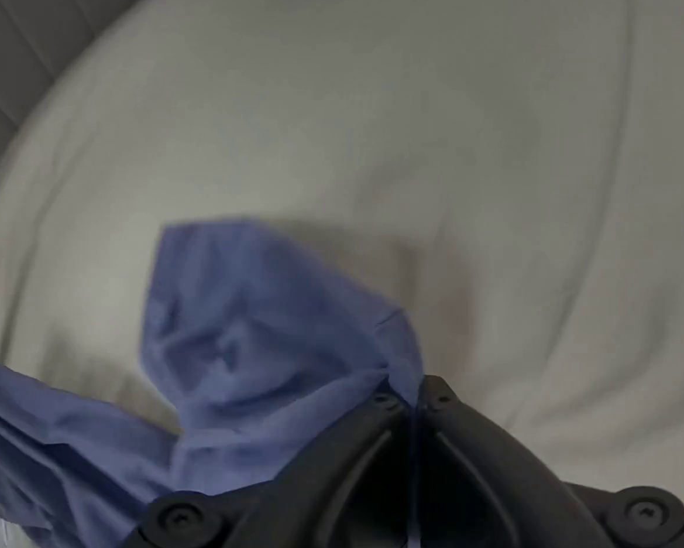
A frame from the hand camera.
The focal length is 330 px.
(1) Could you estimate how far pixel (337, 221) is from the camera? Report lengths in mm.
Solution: Close to 202 mm.
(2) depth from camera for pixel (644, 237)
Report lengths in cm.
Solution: 14.6 cm from the camera.
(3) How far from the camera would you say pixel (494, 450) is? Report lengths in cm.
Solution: Around 6.5 cm.
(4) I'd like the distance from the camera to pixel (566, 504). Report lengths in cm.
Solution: 4.3 cm or so.
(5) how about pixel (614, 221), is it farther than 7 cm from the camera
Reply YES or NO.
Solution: YES
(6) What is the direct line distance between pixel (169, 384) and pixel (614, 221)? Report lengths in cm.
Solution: Somewhere around 29.2 cm.
